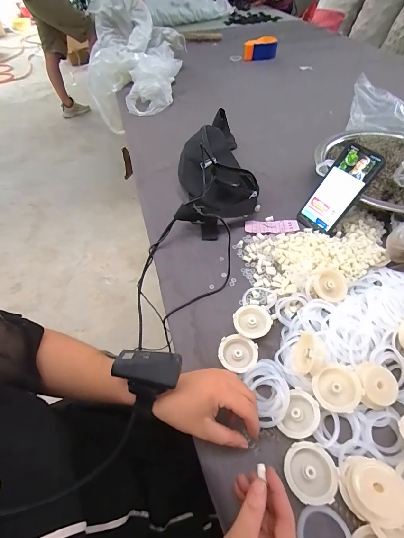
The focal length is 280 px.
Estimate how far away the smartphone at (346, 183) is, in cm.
52.0
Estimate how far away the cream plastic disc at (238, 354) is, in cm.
39.7
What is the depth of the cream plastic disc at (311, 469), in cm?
30.0
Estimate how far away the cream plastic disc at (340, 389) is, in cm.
32.9
